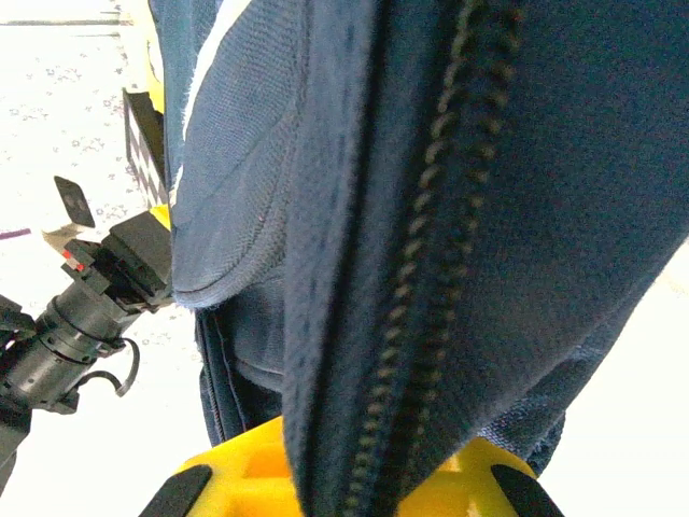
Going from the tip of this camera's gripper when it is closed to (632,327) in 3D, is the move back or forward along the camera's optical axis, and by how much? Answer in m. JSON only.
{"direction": "forward", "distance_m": 0.064}

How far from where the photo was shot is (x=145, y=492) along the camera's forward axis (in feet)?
2.301

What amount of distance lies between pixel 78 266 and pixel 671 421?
35.5 cm

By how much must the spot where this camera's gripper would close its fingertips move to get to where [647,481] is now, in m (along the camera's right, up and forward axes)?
(0.123, -0.056, 0.078)

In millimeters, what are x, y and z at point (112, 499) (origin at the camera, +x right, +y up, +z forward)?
(-379, -390, 675)

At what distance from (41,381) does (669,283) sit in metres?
0.395

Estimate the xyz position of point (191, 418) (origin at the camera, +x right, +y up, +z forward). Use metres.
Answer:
(-0.277, -0.285, 0.747)

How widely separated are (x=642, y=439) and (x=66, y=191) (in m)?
0.407

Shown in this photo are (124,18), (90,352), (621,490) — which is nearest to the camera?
(621,490)

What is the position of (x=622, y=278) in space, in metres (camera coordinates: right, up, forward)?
(0.040, -0.003, 0.060)

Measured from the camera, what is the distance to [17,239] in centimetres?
63.3

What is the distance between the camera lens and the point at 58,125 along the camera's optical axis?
0.671 metres

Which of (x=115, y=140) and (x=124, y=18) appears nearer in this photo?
(x=124, y=18)

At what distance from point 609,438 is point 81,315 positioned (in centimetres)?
34.8

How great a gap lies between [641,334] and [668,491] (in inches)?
2.63

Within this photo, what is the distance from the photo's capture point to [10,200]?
0.632 m

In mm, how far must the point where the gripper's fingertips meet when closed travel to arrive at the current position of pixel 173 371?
727

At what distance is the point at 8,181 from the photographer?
63.2 centimetres

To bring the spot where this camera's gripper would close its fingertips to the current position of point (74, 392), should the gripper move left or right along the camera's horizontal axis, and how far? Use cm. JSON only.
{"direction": "left", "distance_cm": 23.1}

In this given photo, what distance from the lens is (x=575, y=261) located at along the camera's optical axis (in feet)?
0.192

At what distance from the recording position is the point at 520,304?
58 millimetres

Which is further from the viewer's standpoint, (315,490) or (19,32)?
(19,32)

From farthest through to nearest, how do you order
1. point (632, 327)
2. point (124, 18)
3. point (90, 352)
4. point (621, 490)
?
point (124, 18)
point (90, 352)
point (621, 490)
point (632, 327)

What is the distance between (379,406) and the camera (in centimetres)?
5.4

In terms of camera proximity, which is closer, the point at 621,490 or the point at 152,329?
the point at 621,490

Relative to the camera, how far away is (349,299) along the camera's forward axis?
0.172 ft
